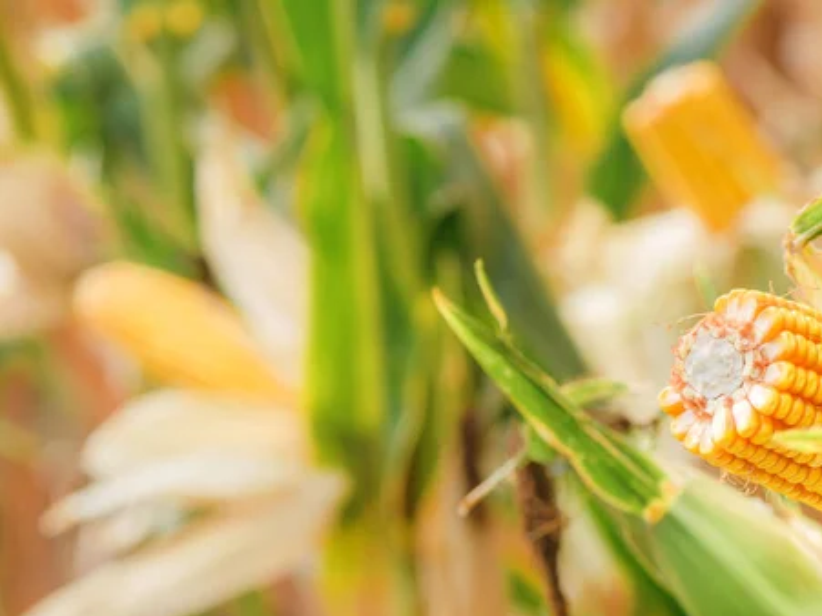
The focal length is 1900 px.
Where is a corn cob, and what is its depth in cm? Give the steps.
Pixel: (175, 330)
Opposite edges: (81, 277), (294, 396)
Size in the image = √((294 - 81)² + (396 - 277)²) = 244 px
True size ≈ 11.7 cm
Distance from the camera = focal length × true size / size in the image = 1900 × 11.7 / 244 = 91.1 cm
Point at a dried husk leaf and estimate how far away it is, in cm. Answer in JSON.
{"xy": [188, 567], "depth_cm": 88.6}
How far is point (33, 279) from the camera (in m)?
1.11
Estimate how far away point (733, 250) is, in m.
0.97
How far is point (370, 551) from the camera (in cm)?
92.9
